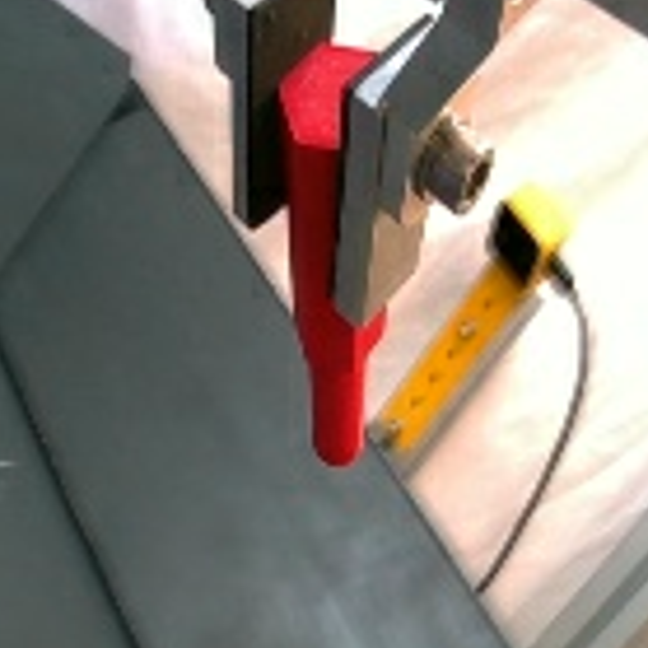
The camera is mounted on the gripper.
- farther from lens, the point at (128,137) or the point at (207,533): the point at (128,137)
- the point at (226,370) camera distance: 0.55 metres
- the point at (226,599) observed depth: 0.47 metres
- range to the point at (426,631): 0.47 metres
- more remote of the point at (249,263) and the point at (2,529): the point at (249,263)
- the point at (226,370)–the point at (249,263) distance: 0.08 metres
